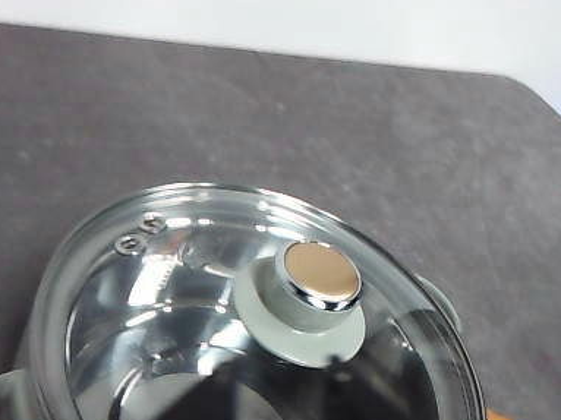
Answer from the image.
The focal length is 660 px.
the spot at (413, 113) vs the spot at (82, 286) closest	The spot at (82, 286).
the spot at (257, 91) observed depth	81 centimeters.
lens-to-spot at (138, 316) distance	39 centimeters.
